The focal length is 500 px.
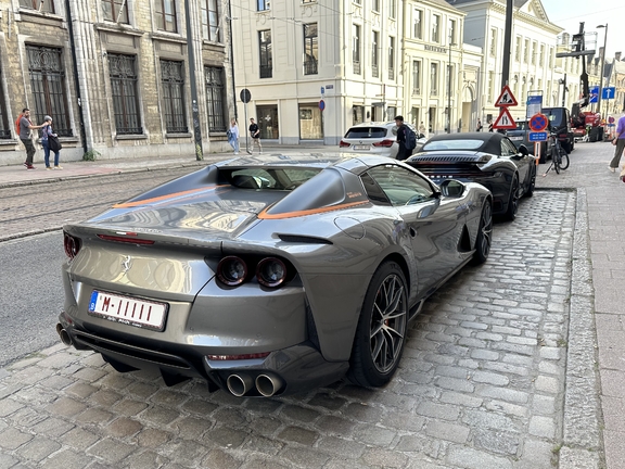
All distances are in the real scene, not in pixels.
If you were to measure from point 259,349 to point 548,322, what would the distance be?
2800 millimetres

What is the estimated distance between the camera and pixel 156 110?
2376 cm

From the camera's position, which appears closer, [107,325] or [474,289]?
[107,325]

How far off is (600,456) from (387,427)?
103 cm

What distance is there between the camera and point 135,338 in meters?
2.53

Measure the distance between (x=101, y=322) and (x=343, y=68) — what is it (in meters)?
33.8

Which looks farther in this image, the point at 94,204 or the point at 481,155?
the point at 94,204

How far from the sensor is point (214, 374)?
2.37 meters

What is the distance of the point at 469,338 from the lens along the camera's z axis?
383cm

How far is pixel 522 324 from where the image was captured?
13.4 ft

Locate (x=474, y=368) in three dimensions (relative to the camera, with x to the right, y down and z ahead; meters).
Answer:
(1.10, 0.91, 3.35)

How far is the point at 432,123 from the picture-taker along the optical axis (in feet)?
160

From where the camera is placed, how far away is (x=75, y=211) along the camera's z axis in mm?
9507

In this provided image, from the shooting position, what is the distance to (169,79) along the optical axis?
2461 centimetres

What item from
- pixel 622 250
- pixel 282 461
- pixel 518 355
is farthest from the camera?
pixel 622 250

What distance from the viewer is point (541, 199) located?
10.5m

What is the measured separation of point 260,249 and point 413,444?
1.28m

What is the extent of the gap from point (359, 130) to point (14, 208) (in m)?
10.1

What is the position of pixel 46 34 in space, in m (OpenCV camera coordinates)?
(-10.27, -7.72, 19.40)

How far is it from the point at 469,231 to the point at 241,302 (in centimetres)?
326

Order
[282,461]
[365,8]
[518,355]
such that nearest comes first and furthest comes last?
[282,461] < [518,355] < [365,8]

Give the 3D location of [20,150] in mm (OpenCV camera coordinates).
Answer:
(-11026, -3172, 18997)

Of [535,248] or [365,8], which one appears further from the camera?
[365,8]
